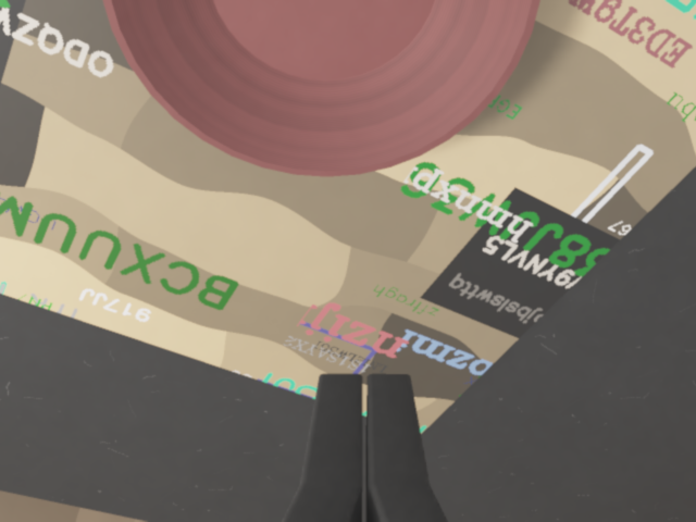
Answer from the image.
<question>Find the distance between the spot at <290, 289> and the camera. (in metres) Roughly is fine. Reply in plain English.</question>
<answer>In camera coordinates, the spot at <290, 289> has a depth of 0.40m.</answer>
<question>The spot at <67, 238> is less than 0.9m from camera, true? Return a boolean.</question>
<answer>True</answer>
